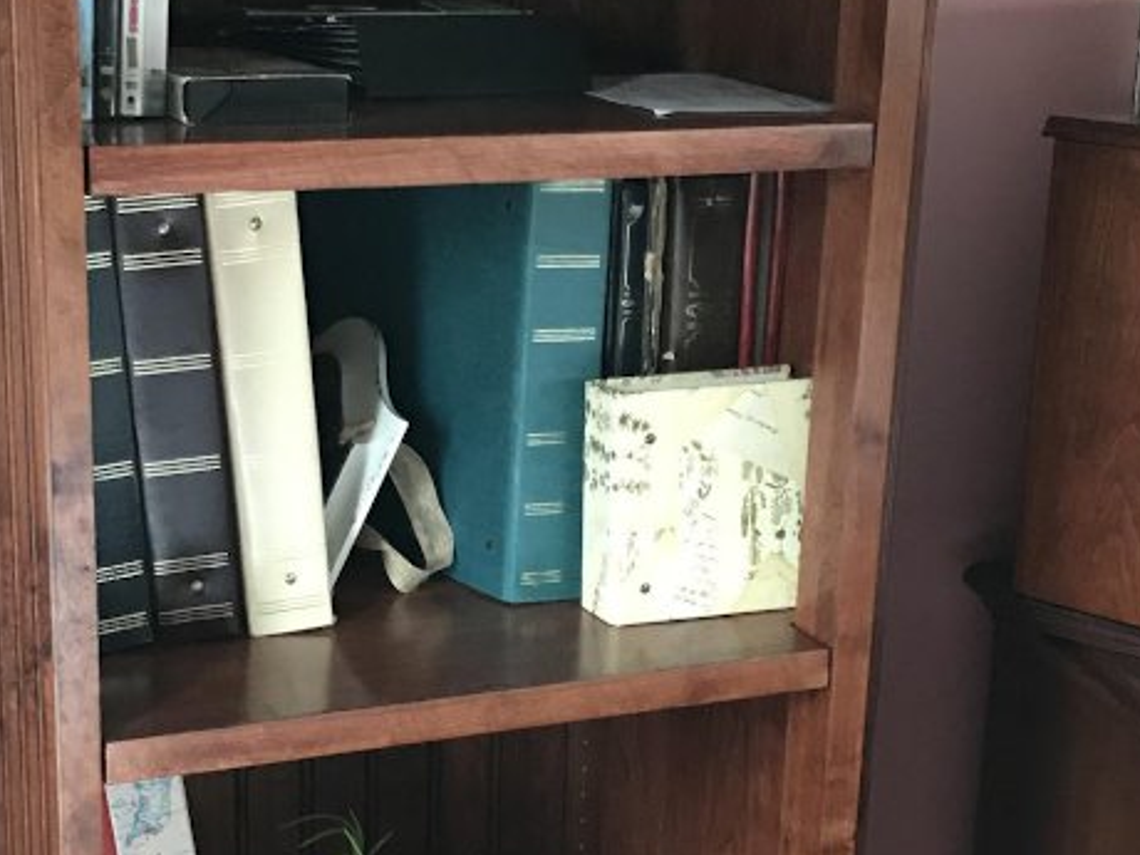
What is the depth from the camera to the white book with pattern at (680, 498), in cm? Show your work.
Opposite edges: (695, 373), (695, 622)
Actual size across the view ≈ 15.2 cm
Apparent size = 622 − 373 = 249 px
Focal length ≈ 2440 px
Distance from the camera = focal length × actual size / apparent size = 2440 × 15.2 / 249 = 148.9 cm
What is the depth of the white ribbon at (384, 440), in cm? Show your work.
Opposite edges: (370, 324), (395, 590)
Actual size across the view ≈ 17.1 cm
Apparent size = √((395 − 370)² + (590 − 324)²) = 267 px
Distance from the camera = focal length × actual size / apparent size = 2440 × 17.1 / 267 = 156.3 cm
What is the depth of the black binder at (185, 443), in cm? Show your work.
Opposite edges: (154, 200), (205, 638)
Actual size across the view ≈ 25.0 cm
Apparent size = √((205 − 154)² + (638 − 200)²) = 441 px
Distance from the camera = focal length × actual size / apparent size = 2440 × 25.0 / 441 = 138.3 cm
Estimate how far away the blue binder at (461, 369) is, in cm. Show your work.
Opposite edges: (498, 186), (498, 604)
Actual size across the view ≈ 25.9 cm
Apparent size = 604 − 186 = 418 px
Distance from the camera = focal length × actual size / apparent size = 2440 × 25.9 / 418 = 151.2 cm
